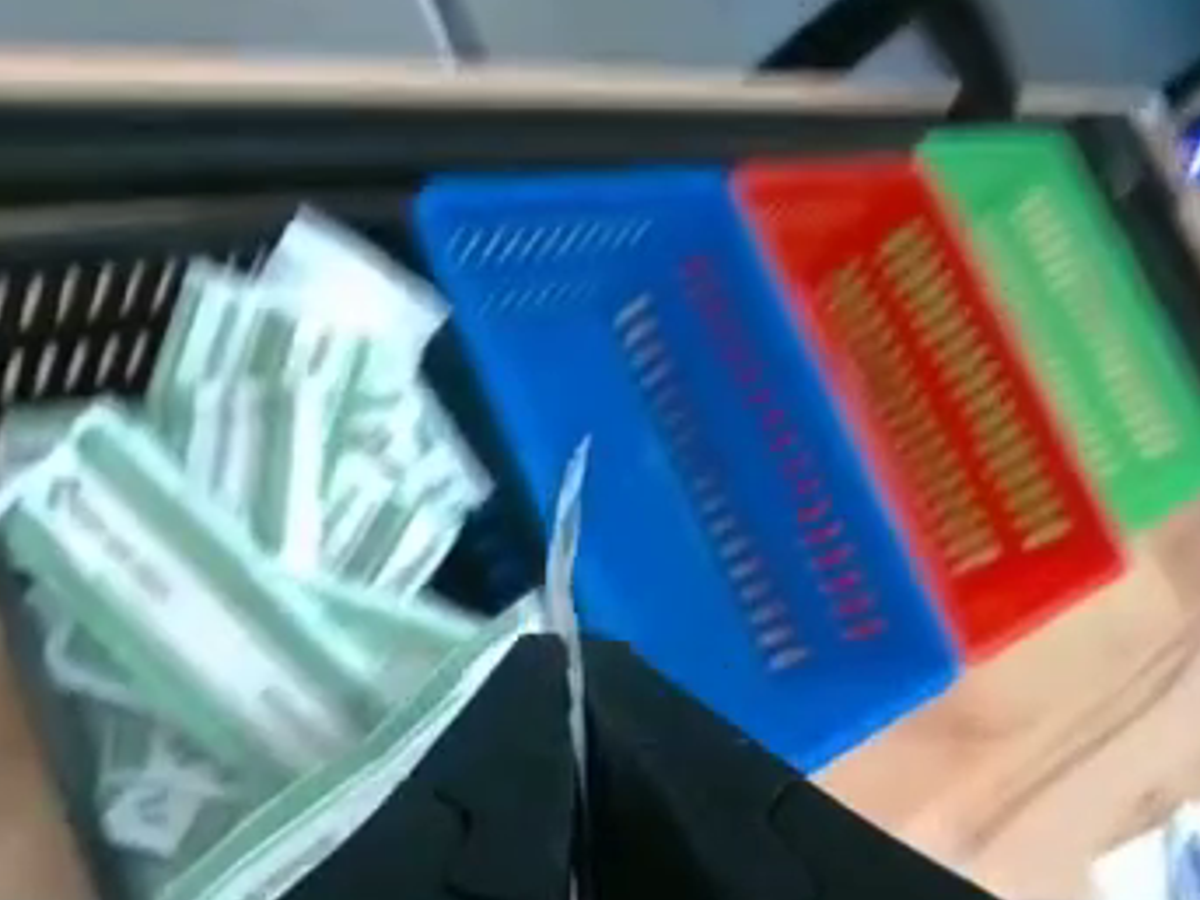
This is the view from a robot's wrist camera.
Question: Which side of the image centre has room free of the black slotted bin seen at (36,309), right or left?
Answer: right

Question: Which of the image's two halves, left or right, should you print if you want the part of the black slotted bin seen at (36,309) out of the print?
Answer: right

Question: Would shoving the green-striped packet seen at (225,646) rightward bring it closer to the middle of the picture?
Answer: yes

